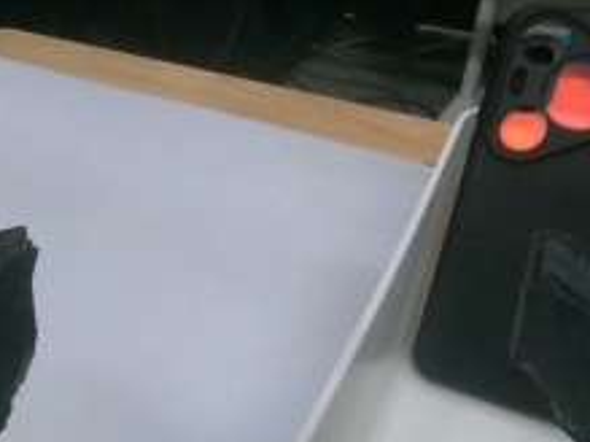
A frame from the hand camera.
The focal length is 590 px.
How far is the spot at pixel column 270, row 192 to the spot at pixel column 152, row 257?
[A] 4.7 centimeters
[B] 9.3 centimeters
B
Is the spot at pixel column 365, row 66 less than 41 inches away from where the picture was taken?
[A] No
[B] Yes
A
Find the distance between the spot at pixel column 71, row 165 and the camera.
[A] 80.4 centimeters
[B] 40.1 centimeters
B
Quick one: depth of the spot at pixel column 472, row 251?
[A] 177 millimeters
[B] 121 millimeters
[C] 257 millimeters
C
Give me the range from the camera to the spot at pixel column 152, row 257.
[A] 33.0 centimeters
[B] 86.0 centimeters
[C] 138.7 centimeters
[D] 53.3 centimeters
A
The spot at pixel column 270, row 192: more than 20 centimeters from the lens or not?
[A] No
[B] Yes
B
